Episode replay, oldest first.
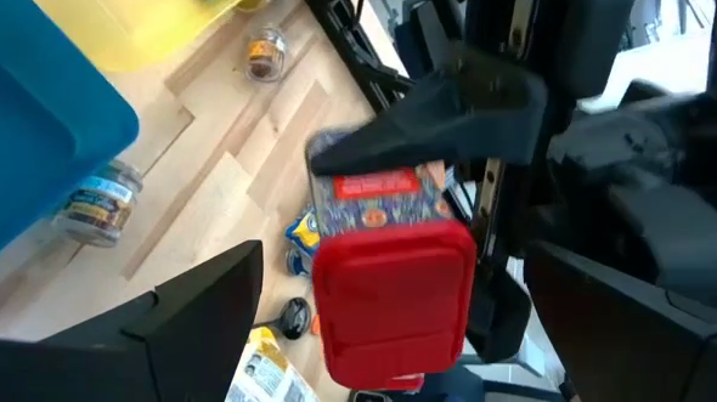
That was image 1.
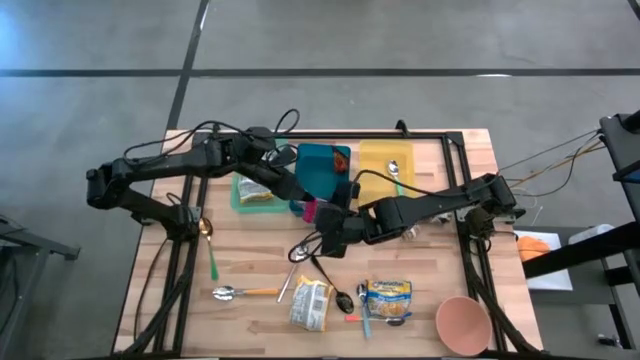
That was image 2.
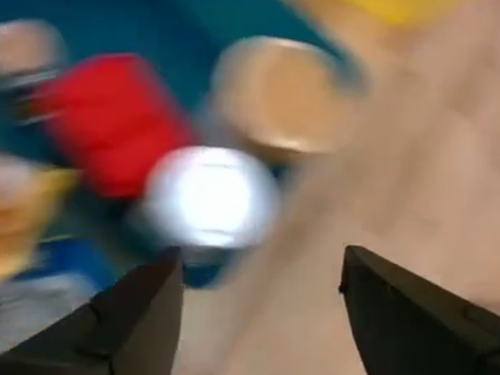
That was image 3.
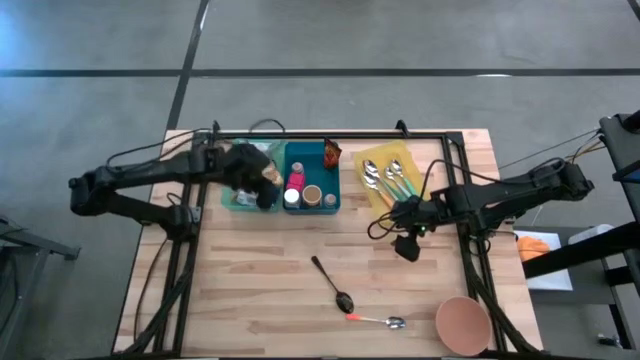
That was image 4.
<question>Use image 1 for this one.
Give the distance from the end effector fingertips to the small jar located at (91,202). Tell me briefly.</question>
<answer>Around 24.5 centimetres, I'd say.</answer>
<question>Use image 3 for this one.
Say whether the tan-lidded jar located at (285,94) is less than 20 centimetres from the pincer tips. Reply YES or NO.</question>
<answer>YES</answer>
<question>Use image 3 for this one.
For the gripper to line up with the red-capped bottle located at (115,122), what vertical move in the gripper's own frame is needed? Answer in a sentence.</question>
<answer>It's 1.4 centimetres up.</answer>
